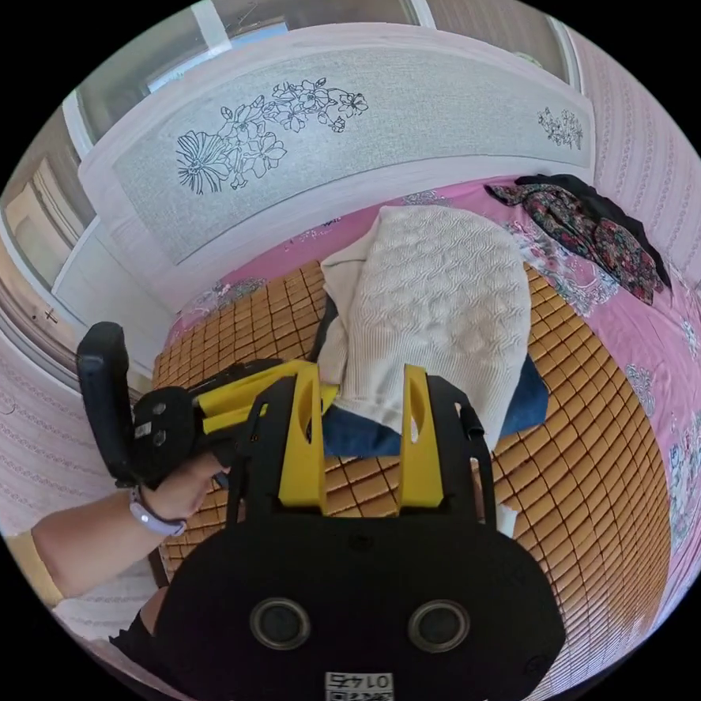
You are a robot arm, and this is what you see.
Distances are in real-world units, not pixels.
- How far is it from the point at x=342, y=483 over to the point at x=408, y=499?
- 19.1 cm
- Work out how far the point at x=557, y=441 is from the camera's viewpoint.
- 17.3 cm
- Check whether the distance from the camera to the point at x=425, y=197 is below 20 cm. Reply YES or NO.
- NO
